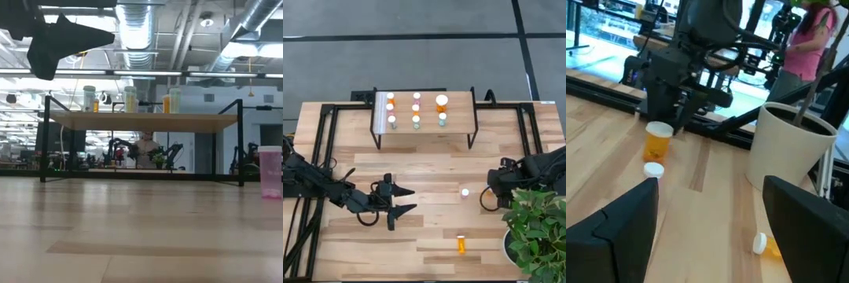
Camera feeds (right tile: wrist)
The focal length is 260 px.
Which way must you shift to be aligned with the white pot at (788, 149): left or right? right
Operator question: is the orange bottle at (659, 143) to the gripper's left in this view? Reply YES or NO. YES
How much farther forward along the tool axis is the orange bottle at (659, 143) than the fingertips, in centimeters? 30.4 centimeters
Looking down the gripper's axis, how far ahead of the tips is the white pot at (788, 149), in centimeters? 28.8 centimeters
